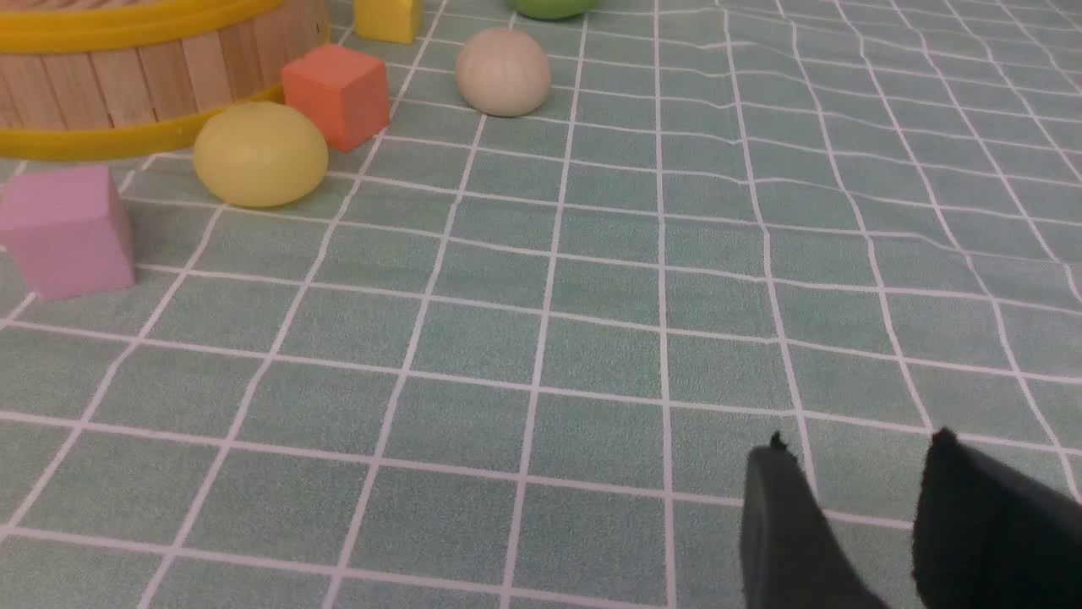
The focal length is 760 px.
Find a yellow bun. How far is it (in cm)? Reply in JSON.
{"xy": [260, 159], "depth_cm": 32.1}
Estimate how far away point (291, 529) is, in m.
0.234
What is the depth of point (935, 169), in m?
0.406
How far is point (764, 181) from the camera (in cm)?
38.8
